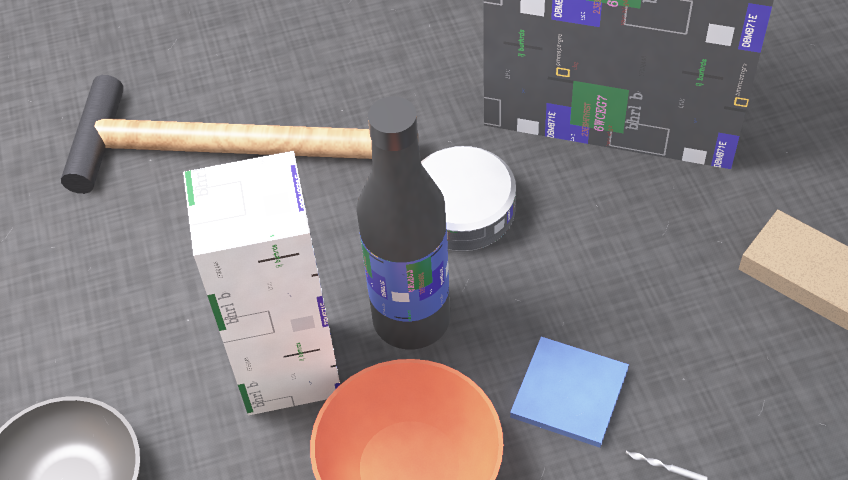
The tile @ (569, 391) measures 0.07 m across.
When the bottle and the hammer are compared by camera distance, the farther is the hammer.
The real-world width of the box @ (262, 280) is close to 0.07 m.
